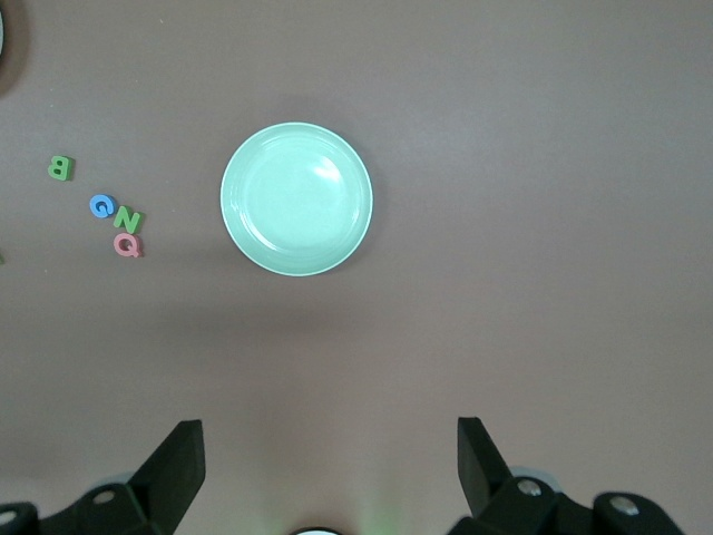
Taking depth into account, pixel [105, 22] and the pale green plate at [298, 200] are 13.0 inches apart.
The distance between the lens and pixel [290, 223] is 23.1 inches.
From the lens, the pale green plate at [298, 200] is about 22.9 inches away.
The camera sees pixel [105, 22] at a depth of 21.5 inches.
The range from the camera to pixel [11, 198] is 23.2 inches.
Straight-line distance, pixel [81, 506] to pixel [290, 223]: 19.8 inches.
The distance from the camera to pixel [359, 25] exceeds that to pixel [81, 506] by 17.5 inches.
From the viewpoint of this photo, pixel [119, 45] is 21.7 inches away.
